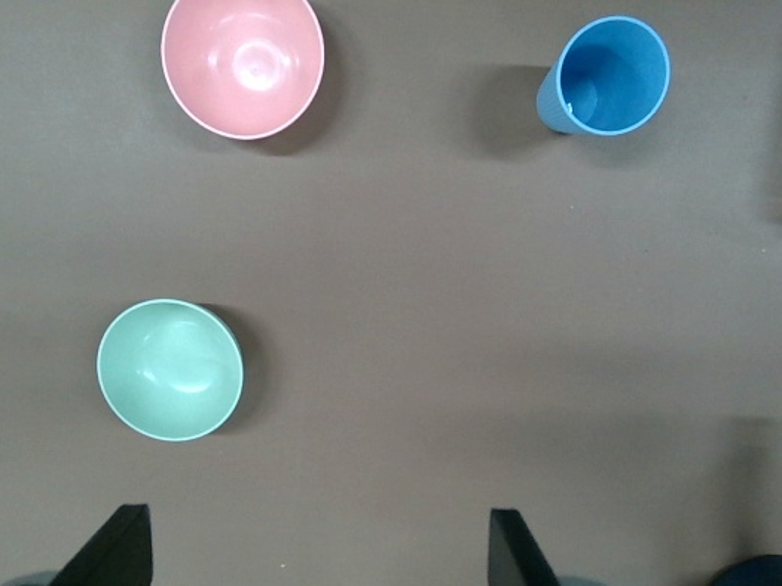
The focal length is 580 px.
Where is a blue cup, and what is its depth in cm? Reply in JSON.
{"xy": [605, 85], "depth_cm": 49.7}
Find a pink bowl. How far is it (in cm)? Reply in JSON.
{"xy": [243, 37], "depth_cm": 50.6}
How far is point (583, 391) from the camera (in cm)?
57.1
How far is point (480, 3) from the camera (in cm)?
50.8
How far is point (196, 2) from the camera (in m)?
0.474
